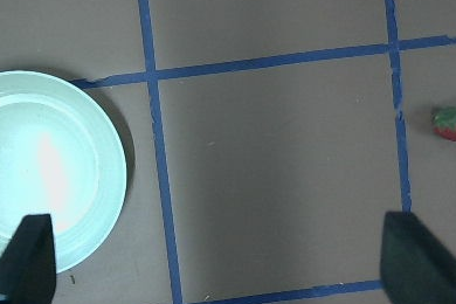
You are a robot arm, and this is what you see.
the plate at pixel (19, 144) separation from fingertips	0.401 m.
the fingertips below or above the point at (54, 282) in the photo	Above.
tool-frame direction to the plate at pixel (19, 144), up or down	Down.
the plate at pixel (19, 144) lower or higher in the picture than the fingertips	Higher.
